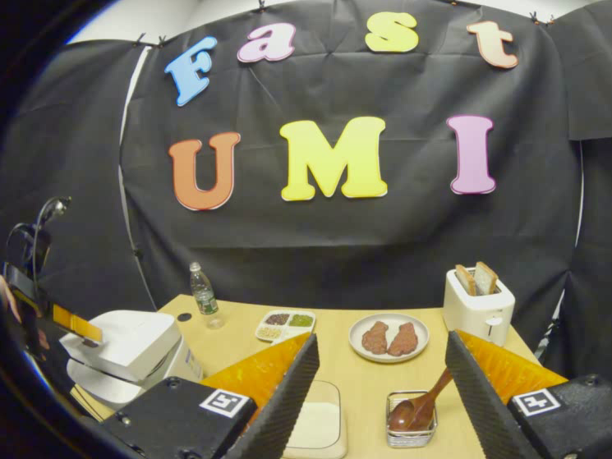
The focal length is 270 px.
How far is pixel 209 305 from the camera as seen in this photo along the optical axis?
711mm

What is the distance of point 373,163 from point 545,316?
1019 millimetres

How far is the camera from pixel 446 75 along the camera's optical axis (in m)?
0.70

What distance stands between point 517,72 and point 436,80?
368 mm

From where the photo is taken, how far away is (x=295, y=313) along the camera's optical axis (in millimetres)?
784

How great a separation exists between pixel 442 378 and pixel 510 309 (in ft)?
0.88

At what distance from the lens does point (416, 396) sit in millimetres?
380

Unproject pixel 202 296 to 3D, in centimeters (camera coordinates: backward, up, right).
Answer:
(-70.3, -21.1, -31.0)

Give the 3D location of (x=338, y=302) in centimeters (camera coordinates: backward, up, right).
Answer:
(-93.5, -30.3, 10.8)

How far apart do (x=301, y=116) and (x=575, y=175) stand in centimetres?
108.0

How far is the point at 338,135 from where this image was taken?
2.771 feet

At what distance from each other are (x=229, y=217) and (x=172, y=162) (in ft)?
1.15

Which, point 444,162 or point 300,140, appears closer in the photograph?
point 444,162

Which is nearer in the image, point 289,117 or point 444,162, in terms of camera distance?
point 444,162

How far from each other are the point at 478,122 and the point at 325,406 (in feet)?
3.37

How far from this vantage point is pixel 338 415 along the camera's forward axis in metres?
0.36

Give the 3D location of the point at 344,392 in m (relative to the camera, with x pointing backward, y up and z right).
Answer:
(-0.440, -0.373, 0.053)

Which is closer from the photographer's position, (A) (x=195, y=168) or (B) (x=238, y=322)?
(B) (x=238, y=322)

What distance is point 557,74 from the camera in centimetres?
51.7

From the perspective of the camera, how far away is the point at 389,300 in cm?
89.0

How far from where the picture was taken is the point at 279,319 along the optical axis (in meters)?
0.76
